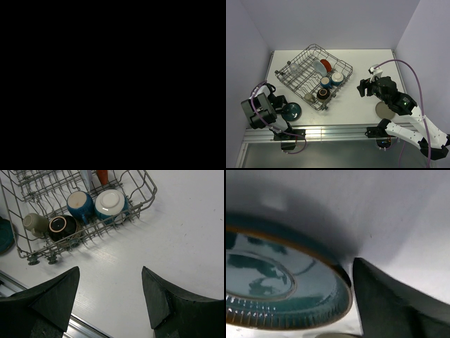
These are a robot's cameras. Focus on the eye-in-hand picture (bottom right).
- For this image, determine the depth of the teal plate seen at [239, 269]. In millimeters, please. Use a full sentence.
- The teal plate seen at [239, 269] lies at roughly 163 mm from the camera.
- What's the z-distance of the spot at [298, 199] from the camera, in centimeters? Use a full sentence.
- From where the picture was taken, the spot at [298, 199] is about 11.7 cm away.
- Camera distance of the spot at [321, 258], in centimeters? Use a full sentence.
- The camera is separated from the spot at [321, 258] by 13.3 cm.
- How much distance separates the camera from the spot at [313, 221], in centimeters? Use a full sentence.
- The distance from the camera to the spot at [313, 221] is 12.9 cm.
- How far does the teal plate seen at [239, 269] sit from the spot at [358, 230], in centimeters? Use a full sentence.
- distance from the spot at [358, 230] to the teal plate seen at [239, 269] is roughly 8.0 cm
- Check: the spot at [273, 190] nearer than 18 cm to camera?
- Yes
